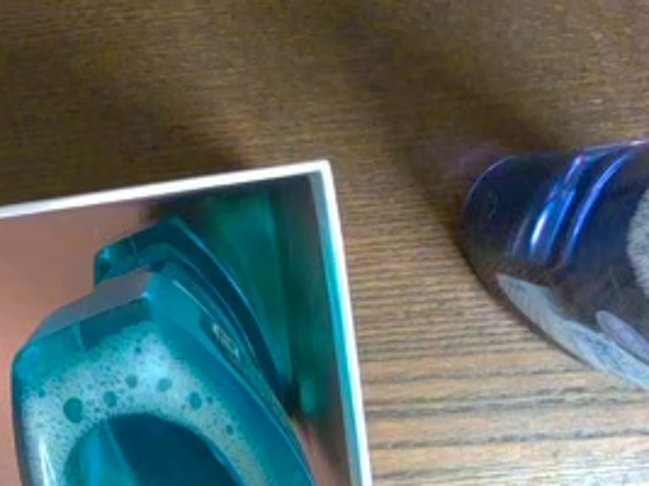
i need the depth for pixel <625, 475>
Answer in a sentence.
The range from the camera to pixel <625, 475> is 25.8 cm.
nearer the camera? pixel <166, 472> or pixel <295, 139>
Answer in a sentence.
Between pixel <166, 472> and pixel <295, 139>, the one closer to the camera is pixel <166, 472>.
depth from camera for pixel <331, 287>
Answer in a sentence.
The estimated depth of pixel <331, 287> from the camera is 14.6 cm.
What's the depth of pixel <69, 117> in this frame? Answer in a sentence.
From where the picture was taken, pixel <69, 117> is about 22.4 cm away.
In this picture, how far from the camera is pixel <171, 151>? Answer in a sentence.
The distance between the lens and pixel <171, 151> is 22.9 cm.
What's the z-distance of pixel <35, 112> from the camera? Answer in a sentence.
From where the picture was taken, pixel <35, 112> is about 22.2 cm away.
